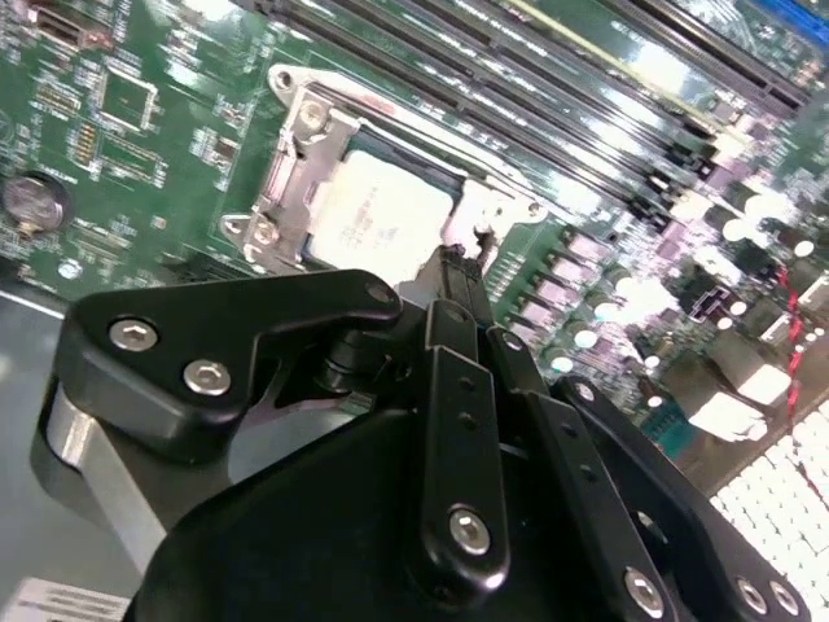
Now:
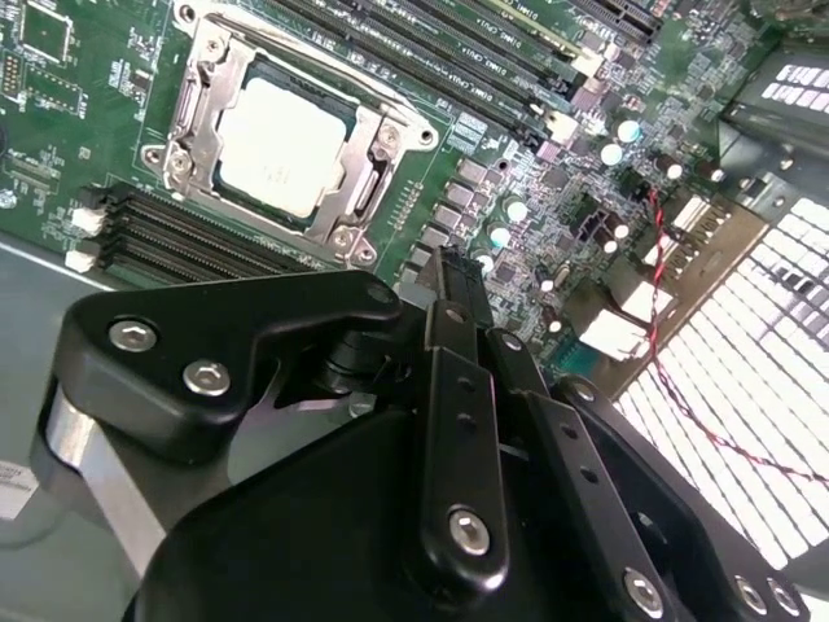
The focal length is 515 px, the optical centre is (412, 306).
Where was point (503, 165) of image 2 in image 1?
[613, 237]
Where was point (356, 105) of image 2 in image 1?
[463, 177]
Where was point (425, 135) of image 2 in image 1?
[533, 207]
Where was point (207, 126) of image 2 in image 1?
[298, 198]
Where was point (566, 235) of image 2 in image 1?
[673, 307]
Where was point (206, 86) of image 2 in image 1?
[300, 156]
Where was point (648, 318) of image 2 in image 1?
[767, 399]
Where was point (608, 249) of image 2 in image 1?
[722, 325]
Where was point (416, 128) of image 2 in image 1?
[524, 200]
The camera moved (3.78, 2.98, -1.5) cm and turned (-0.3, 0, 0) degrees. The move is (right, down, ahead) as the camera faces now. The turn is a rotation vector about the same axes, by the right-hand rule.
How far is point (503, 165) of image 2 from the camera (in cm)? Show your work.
Match in image 1: (613, 237)
Lens distortion: small
Corrected for the turn = (613, 237) rotated by (0.3, 0, 0) degrees = (613, 234)
Disparity in x = 613 - 503 = 110 px
Pixels from centre = 613 - 412 = 201 px
Depth = (focal length · move right - pixels from centre · move ahead) / disparity = (515 · 3.78 - 201 · (-1.5)) / 110 = (1946.7 - (-301.5)) / 110 = 2248.2 / 110 = 20.4 cm
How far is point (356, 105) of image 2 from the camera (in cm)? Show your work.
Match in image 1: (463, 177)
Lens distortion: small
Corrected for the turn = (463, 177) rotated by (0.3, 0, 0) degrees = (463, 174)
Disparity in x = 463 - 356 = 107 px
Pixels from centre = 463 - 412 = 51 px
Depth = (focal length · move right - pixels from centre · move ahead) / disparity = (515 · 3.78 - 51 · (-1.5)) / 107 = (1946.7 - (-76.5)) / 107 = 2023.2 / 107 = 18.9 cm
